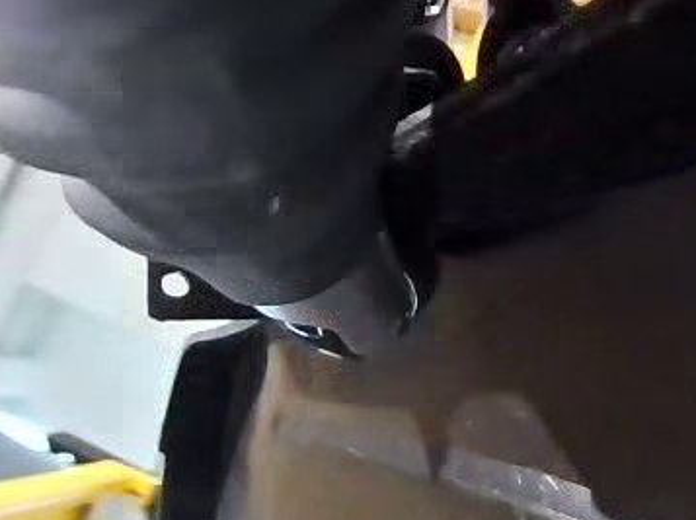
Camera-to-spot at pixel column 166, row 197 range, in inches? Digits only.

2.6

Which one is less deep in the scene, the spot at pixel column 494, row 431 or the spot at pixel column 174, row 189?

spot at pixel column 174, row 189

Does the spot at pixel column 291, row 285 fall at a range of less than 1.9 inches from the camera?

No

Could you work out the distance between the spot at pixel column 656, row 263 and the spot at pixel column 669, row 411, in inches? Digits only.

0.9

How far off is the spot at pixel column 669, row 411 from whoever took this picture, in inches? Digits only.

3.2

